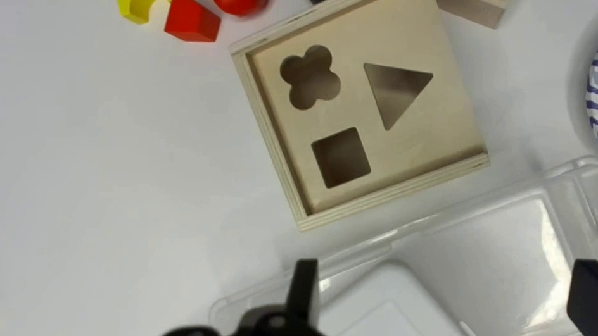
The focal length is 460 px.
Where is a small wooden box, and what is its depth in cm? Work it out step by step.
Location: (349, 73)
Endpoints: (262, 134), (456, 65)
Apparent size = √((456 − 262)² + (134 − 65)²) = 206 px
Physical size ≈ 14.0 cm
Distance = focal length × physical size / apparent size = 460 × 14.0 / 206 = 31.3 cm
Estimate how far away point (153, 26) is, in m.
0.471
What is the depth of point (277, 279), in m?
0.483
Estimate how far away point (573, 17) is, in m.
0.405
